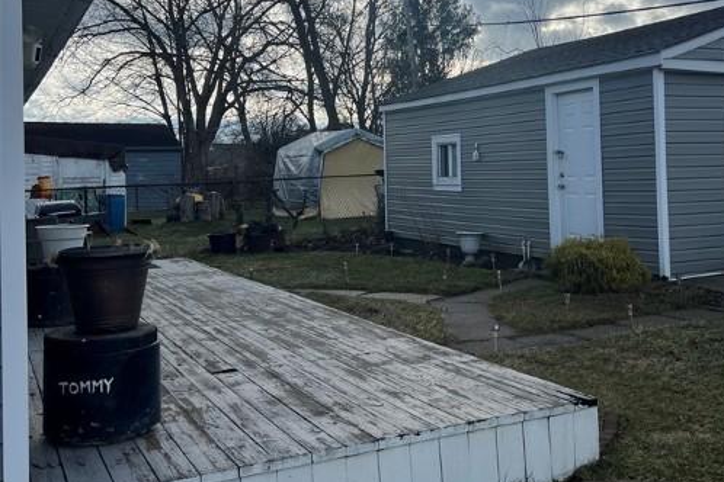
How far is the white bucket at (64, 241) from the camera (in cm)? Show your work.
Edge pixels: (36, 232), (89, 232)
True size ≈ 33.2 cm
Apparent size = 89 − 36 = 53 px
Focal length ≈ 730 px
Distance = focal length × true size / apparent size = 730 × 33.2 / 53 = 457.3 cm
